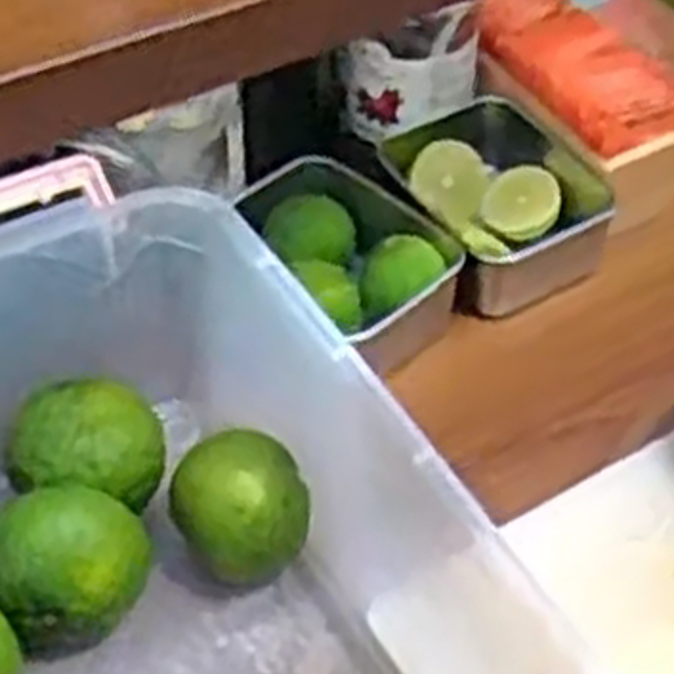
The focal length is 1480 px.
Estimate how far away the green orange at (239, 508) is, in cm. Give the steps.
Endpoints: (239, 427), (239, 589)
Real span ≈ 7.9 cm
Apparent span = 589 − 427 = 162 px
Distance from the camera = focal length × real span / apparent span = 1480 × 7.9 / 162 = 72.2 cm
